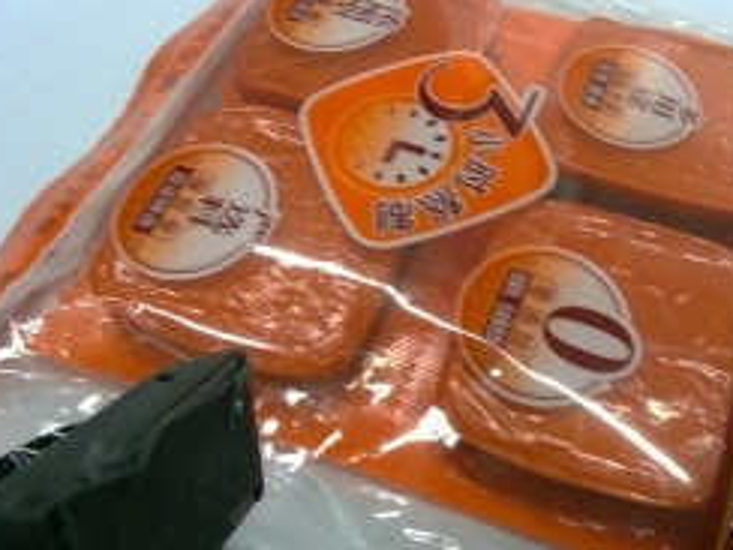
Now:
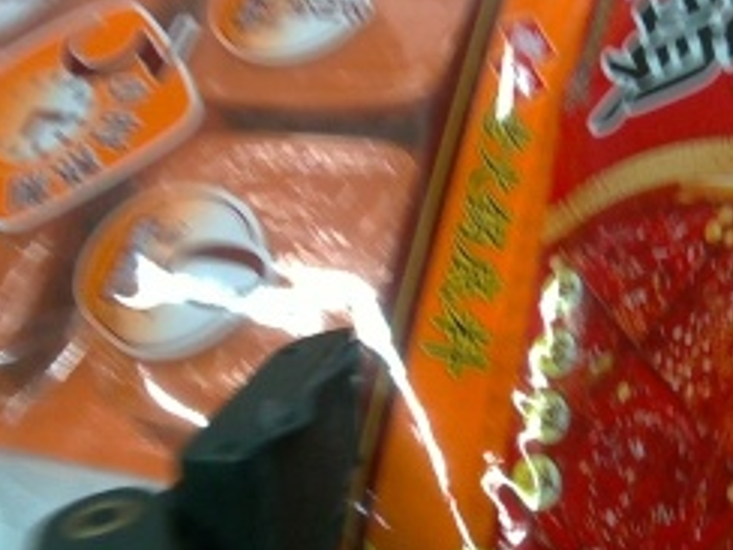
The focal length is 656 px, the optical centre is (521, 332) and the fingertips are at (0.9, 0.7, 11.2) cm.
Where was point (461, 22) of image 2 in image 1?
out of view
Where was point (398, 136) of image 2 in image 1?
out of view
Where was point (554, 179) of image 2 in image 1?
out of view
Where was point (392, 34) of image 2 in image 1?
[724, 147]
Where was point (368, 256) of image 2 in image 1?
[722, 352]
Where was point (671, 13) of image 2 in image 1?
out of view
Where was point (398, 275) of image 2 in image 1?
out of view
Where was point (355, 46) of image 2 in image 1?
[693, 150]
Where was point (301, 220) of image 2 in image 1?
[662, 306]
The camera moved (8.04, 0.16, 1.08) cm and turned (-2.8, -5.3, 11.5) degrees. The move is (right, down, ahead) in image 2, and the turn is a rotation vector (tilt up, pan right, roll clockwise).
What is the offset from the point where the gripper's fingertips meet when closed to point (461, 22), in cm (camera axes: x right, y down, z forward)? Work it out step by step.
Match in image 1: out of view, so can't triangulate
Depth by eye ≈ 14.0 cm
Right of the camera = (x − centre x) × depth / focal length = (461 − 521) × 14.0 / 656 = -1.3 cm
Down from the camera = (y − centre y) × depth / focal length = (22 − 332) × 14.0 / 656 = -6.6 cm
From the fingertips = (right, down, depth) − fingertips = (-1.3, -6.6, 14.0) − (0.9, 0.7, 11.2) = (-2.2, -7.3, 2.8) cm
Is that point where the fingertips would close? no
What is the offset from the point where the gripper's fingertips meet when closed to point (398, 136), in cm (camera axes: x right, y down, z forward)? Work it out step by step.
Match in image 1: out of view, so can't triangulate
Depth by eye ≈ 12.9 cm
Right of the camera = (x − centre x) × depth / focal length = (398 − 521) × 12.9 / 656 = -2.4 cm
Down from the camera = (y − centre y) × depth / focal length = (136 − 332) × 12.9 / 656 = -3.9 cm
From the fingertips = (right, down, depth) − fingertips = (-2.4, -3.9, 12.9) − (0.9, 0.7, 11.2) = (-3.3, -4.6, 1.7) cm
Is that point where the fingertips would close? no
